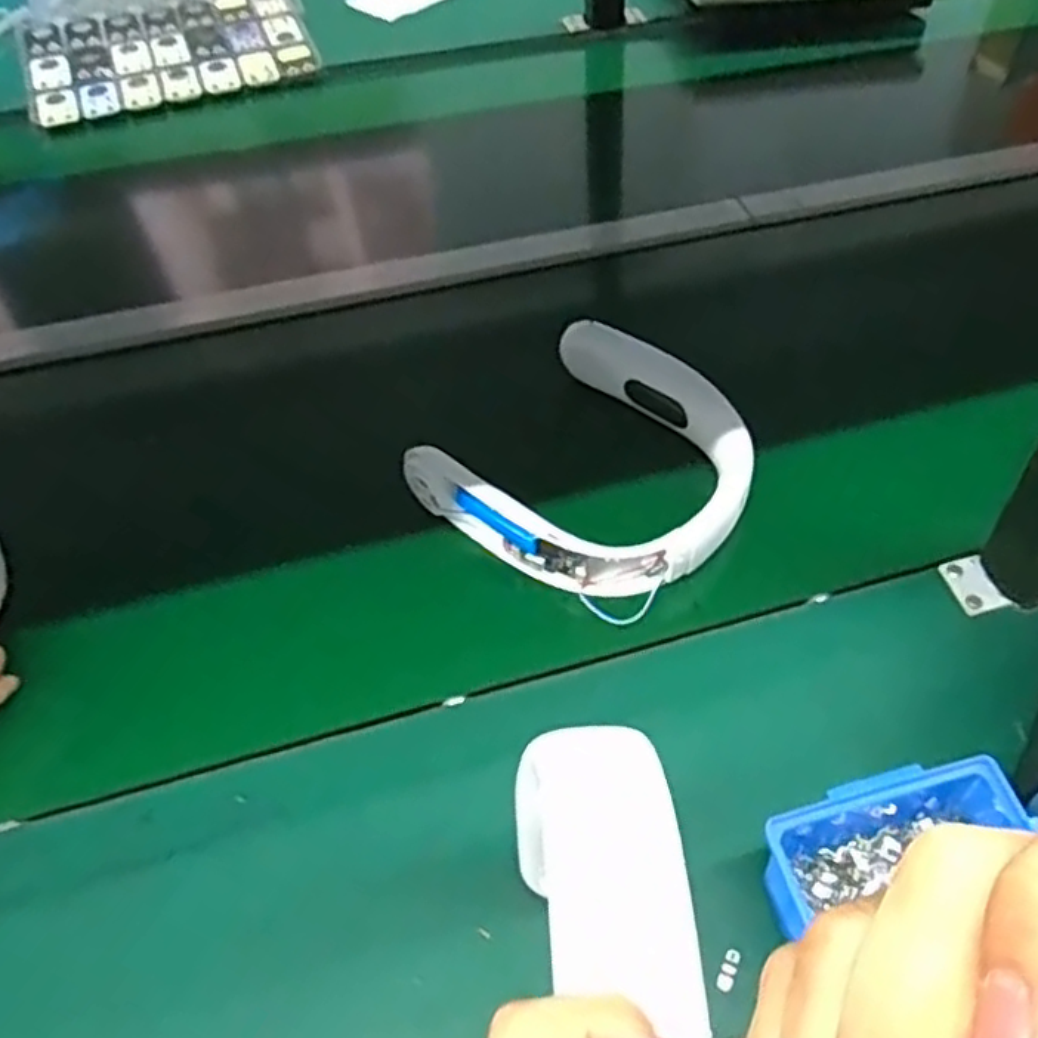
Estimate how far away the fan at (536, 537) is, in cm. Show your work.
Opposite edges: (492, 555), (715, 385)
True size ≈ 19.4 cm
Size in the image = sqrt((715 - 492)^2 + (555 - 385)^2) = 280 px
Focal length ≈ 890 px
Depth = focal length * true size / size in the image = 890 * 19.4 / 280 = 61.7 cm
